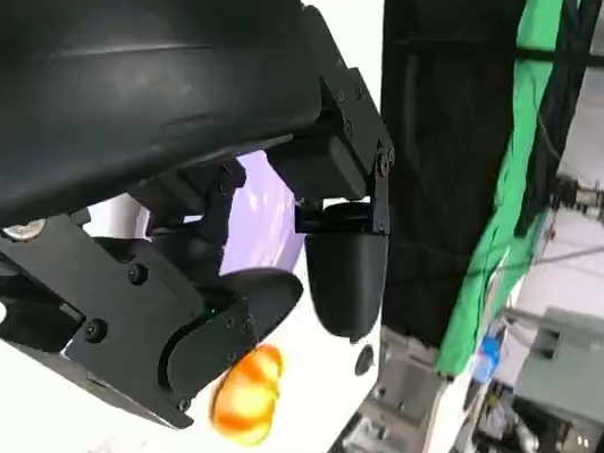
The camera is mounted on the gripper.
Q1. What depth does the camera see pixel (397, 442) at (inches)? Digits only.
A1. 88.0

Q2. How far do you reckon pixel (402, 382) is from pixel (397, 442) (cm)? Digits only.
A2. 44.6

